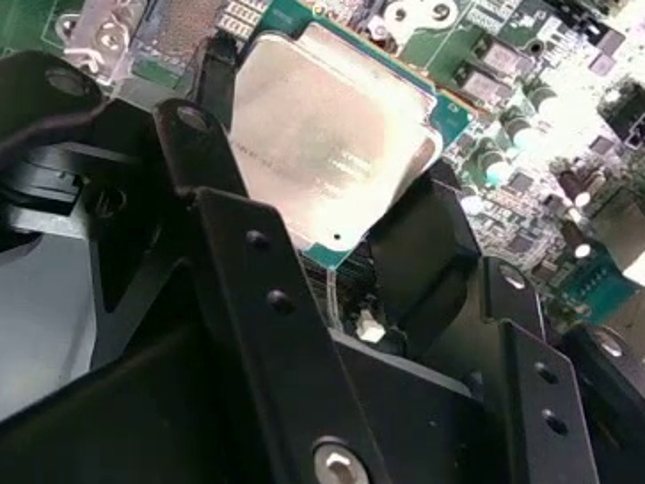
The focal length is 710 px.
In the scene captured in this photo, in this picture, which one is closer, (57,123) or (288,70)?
(57,123)

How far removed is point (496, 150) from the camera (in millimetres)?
233

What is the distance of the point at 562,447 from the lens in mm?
91

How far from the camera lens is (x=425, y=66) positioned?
214 millimetres

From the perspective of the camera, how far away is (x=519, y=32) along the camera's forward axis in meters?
0.209

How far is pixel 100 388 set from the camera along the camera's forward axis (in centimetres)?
7.1

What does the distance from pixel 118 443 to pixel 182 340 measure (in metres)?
0.016

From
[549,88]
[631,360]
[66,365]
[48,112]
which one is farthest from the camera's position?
[549,88]

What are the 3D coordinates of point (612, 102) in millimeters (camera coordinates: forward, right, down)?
(226, 91, -44)

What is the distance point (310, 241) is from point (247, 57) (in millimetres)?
43

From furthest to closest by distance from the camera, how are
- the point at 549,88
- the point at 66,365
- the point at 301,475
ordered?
the point at 549,88 → the point at 66,365 → the point at 301,475

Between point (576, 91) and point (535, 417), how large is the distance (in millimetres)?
156

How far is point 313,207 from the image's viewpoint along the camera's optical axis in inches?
6.06

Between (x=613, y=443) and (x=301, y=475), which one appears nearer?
(x=301, y=475)

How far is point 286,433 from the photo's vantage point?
6.8 centimetres

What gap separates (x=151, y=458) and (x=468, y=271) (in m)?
0.081

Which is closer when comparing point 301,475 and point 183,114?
point 301,475

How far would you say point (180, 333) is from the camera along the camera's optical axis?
0.082 meters

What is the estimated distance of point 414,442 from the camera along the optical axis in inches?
3.45

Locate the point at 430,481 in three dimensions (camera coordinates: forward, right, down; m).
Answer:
(0.084, 0.012, 0.027)

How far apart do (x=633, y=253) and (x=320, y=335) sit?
180mm

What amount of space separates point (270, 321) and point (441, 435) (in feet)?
0.092

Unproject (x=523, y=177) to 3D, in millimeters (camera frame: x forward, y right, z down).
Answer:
(241, 67, -22)
